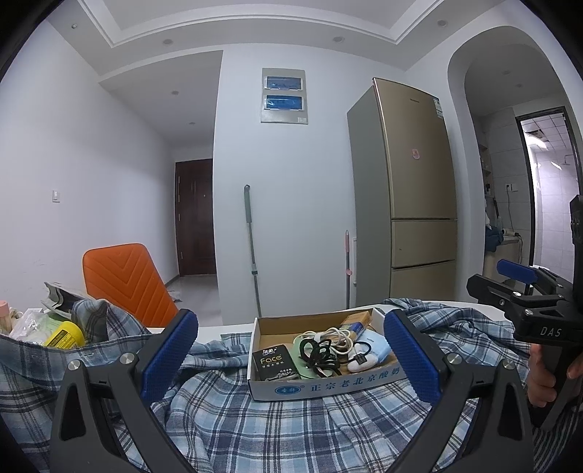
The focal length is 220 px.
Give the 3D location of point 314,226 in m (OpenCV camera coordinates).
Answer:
(0.152, -0.125, 1.485)

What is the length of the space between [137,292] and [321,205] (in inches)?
47.25

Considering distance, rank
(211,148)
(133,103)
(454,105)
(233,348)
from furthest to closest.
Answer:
(211,148), (133,103), (454,105), (233,348)

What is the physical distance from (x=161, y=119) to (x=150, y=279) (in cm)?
271.8

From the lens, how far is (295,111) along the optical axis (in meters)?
1.385

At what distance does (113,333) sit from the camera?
0.673ft

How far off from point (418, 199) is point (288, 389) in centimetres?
113.1

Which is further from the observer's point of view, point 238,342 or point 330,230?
point 330,230

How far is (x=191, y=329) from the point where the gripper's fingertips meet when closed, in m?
0.060

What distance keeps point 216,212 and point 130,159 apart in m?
1.829

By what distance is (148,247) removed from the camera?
8.817ft

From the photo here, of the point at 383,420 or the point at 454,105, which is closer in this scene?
the point at 383,420

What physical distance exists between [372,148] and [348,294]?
85.1cm

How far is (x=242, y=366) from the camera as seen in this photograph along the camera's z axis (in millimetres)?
310

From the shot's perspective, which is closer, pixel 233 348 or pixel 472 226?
pixel 233 348

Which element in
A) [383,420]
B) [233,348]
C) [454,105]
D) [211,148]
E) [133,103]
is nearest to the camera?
[383,420]

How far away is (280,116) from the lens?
1.373m

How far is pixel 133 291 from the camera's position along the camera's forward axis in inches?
27.70

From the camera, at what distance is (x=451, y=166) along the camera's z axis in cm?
105.6

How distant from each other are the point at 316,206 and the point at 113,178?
212.0cm

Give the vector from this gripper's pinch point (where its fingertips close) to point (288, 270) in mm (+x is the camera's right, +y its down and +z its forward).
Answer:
(-17, 131, 1352)

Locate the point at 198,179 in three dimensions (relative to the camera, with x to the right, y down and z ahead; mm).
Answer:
(-1698, -1205, 3739)

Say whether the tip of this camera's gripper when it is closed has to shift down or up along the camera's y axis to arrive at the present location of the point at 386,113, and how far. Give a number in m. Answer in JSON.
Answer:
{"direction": "up", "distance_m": 0.739}

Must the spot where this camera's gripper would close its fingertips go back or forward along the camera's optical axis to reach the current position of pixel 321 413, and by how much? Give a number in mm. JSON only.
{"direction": "forward", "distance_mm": 82}

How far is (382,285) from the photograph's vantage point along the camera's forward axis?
3.849ft

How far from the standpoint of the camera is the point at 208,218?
3.824 metres

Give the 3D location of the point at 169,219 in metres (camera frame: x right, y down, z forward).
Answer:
(-2.167, -0.455, 3.542)
